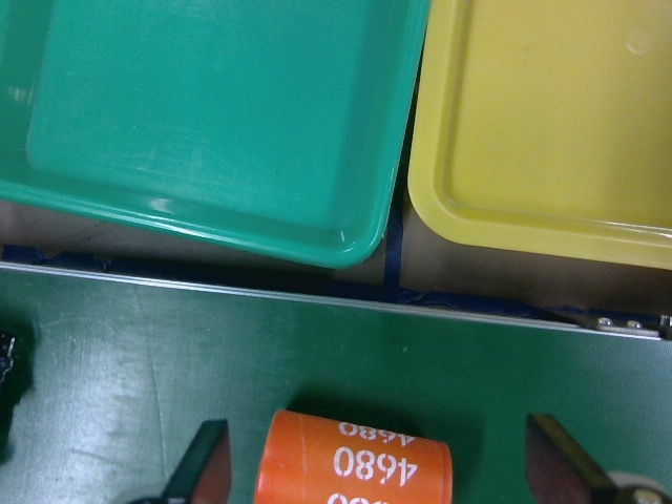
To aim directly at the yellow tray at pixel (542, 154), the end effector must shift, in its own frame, up.
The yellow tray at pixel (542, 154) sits 21.2 cm from the gripper's fingertips.
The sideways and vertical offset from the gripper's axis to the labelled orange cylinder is 2.0 cm left and 3.5 cm down.
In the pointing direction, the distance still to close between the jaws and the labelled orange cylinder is 4.1 cm.
